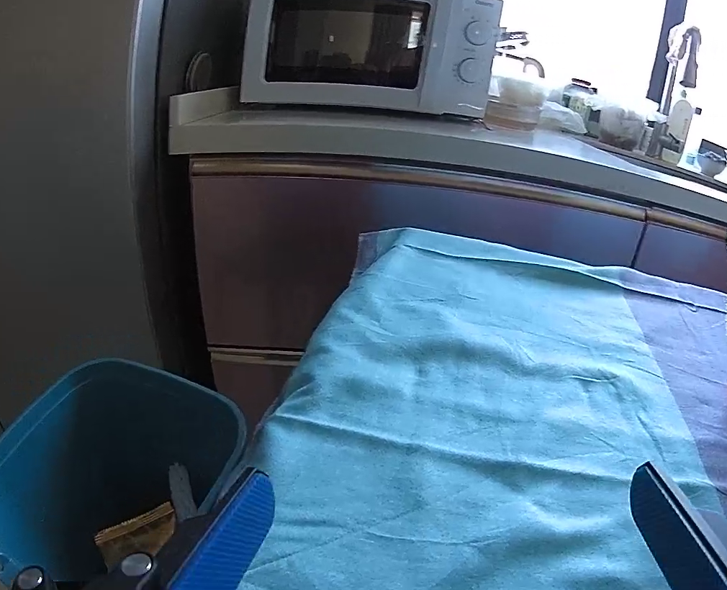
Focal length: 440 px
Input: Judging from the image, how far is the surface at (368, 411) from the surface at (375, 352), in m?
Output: ~0.051 metres
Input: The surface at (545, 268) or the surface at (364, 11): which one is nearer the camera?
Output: the surface at (545, 268)
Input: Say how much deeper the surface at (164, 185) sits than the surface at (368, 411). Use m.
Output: ~0.382 metres
